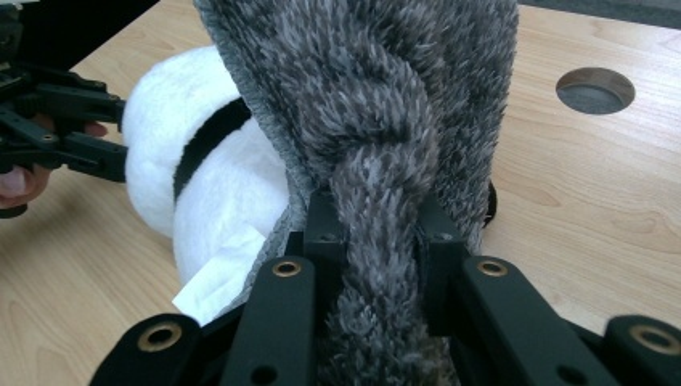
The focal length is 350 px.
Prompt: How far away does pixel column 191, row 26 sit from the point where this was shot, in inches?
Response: 17.3 inches

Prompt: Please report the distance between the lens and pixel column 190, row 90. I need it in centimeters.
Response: 19.2 centimeters

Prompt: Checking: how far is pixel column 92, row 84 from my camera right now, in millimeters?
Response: 262 millimeters

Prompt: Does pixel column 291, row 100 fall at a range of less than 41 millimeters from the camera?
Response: no

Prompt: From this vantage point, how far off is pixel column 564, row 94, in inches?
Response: 10.6 inches

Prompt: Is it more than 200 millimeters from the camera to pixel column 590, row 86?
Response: yes

